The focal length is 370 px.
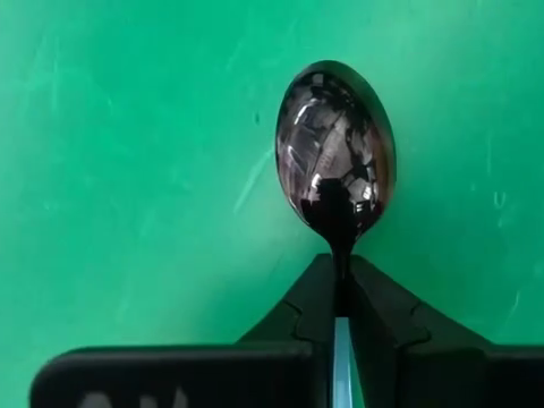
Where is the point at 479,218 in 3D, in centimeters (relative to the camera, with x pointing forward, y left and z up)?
(10.4, -6.2, -0.4)

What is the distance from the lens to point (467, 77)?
10.9 cm

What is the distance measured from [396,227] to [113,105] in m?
0.105

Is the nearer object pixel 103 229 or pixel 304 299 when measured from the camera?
pixel 304 299

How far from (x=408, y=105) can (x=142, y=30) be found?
96 millimetres

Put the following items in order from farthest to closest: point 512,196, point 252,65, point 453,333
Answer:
point 252,65
point 512,196
point 453,333

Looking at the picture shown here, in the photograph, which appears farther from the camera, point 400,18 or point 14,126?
point 14,126

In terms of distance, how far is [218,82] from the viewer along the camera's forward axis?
0.126 m

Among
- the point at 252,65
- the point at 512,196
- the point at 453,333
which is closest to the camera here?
the point at 453,333

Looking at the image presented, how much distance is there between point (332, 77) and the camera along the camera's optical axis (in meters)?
0.102

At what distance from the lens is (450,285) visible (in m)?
0.105

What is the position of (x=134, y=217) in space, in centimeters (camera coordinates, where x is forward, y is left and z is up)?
(12.9, 4.6, -0.4)

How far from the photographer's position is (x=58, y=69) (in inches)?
5.56

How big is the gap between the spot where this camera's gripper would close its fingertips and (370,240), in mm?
14

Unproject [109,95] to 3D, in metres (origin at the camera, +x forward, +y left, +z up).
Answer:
(0.135, 0.057, 0.038)

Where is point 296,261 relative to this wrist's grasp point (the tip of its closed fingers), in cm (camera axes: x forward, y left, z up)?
(0.7, 1.3, 0.2)

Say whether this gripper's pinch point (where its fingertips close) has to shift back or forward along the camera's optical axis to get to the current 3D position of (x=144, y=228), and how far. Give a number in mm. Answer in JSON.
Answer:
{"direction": "forward", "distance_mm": 20}

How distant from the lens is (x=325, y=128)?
0.100 meters

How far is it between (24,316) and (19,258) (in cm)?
2.0

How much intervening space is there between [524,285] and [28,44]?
189 millimetres

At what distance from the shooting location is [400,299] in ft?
0.238

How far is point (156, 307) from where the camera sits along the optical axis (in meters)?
0.124

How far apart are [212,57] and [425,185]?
0.271 ft

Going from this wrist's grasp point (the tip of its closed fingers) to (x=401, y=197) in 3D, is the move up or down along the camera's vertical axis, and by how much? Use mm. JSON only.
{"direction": "up", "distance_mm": 22}

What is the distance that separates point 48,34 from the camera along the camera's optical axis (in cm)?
14.4

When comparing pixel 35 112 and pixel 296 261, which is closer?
pixel 296 261
